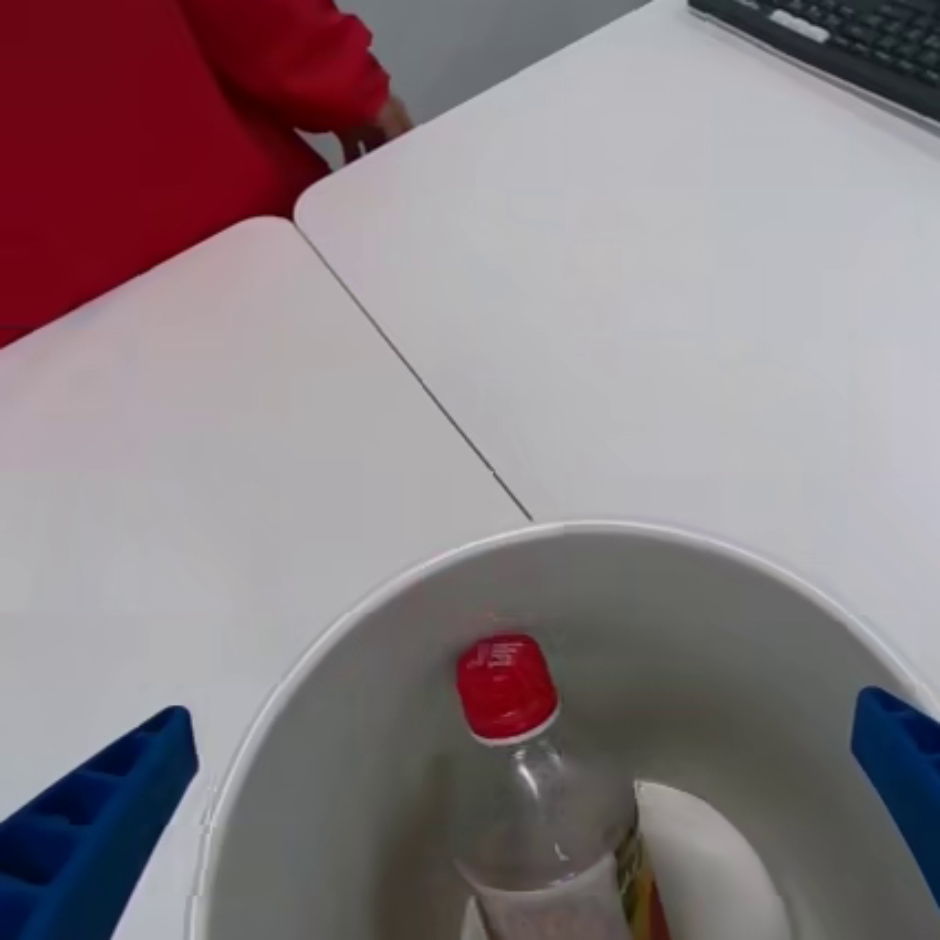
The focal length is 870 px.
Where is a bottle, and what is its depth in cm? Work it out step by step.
Location: (556, 861)
Endpoints: (484, 918), (651, 877)
Size in pixels = √((651 - 484)² + (918 - 877)²) = 172 px
Actual size ≈ 5.6 cm
Depth = focal length · actual size / size in pixels = 870 · 5.6 / 172 = 28.3 cm
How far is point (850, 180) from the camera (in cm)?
64.0
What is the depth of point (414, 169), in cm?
71.9
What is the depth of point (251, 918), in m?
0.24
